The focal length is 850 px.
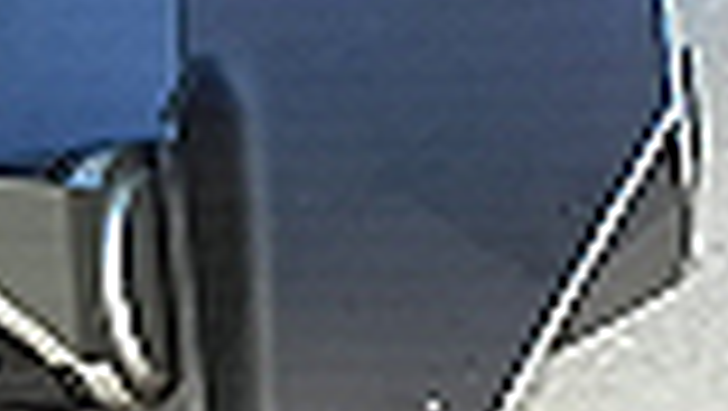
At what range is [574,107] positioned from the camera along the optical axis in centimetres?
39.9

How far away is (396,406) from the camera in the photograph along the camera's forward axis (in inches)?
15.19

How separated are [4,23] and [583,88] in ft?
1.100

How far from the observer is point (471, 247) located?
1.284ft

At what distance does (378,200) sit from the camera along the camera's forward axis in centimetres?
40.1

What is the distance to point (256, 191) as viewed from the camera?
40.8 centimetres

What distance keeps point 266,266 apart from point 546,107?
0.477ft

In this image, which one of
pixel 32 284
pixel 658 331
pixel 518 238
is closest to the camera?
pixel 32 284

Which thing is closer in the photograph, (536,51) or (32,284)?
(32,284)

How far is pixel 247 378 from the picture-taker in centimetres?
39.2

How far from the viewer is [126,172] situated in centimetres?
35.9

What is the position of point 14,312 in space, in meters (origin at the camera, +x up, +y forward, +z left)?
(-0.038, 0.287, 0.125)

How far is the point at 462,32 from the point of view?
413mm

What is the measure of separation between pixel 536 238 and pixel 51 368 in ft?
0.708

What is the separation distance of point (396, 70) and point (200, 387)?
0.577ft

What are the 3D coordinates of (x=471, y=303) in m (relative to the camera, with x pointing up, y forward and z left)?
(-0.044, 0.387, -0.047)

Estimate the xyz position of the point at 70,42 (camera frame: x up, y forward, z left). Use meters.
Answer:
(0.096, 0.483, 0.171)

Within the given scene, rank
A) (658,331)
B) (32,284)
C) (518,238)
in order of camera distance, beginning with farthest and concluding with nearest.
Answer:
(658,331), (518,238), (32,284)

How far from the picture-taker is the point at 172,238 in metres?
0.376

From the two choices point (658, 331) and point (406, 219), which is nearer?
point (406, 219)

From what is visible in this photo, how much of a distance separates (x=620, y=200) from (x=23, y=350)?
0.258m

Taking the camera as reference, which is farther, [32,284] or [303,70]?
[303,70]
